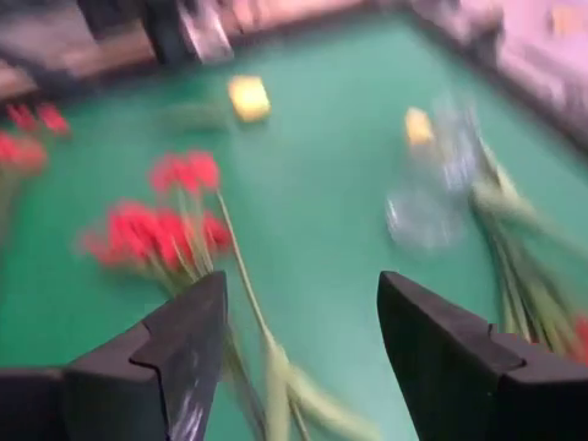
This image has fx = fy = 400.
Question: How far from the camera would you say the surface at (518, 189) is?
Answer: 40.9cm

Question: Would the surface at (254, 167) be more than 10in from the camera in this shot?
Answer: Yes

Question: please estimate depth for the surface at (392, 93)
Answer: 52.4cm

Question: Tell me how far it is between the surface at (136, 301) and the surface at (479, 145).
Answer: 39.6cm

